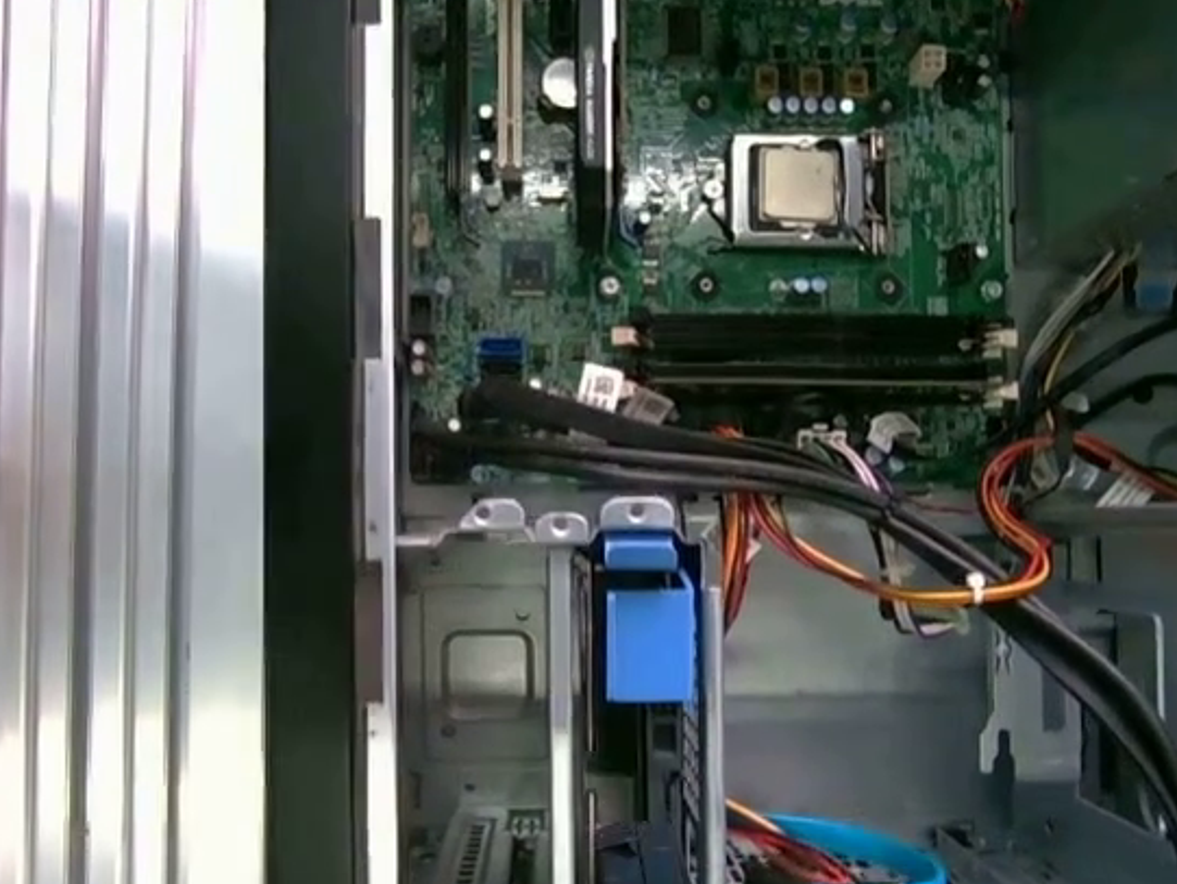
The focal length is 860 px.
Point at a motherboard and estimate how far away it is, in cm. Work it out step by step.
Position in the image: (723, 197)
Opposite edges: (407, 231), (1006, 231)
Apparent size = 1006 − 407 = 599 px
Physical size ≈ 24.5 cm
Distance = focal length × physical size / apparent size = 860 × 24.5 / 599 = 35.2 cm
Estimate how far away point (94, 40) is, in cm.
35.9
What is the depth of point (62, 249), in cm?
35.6
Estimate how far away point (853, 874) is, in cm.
23.0
